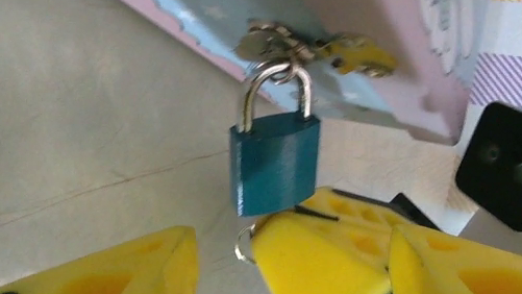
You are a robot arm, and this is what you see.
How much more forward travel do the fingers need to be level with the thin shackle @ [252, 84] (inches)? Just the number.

0.8

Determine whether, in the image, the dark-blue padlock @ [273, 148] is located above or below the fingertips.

above

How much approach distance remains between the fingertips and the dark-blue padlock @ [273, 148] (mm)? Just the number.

19

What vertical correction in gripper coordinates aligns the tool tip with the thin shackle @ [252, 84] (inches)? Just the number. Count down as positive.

-1.2

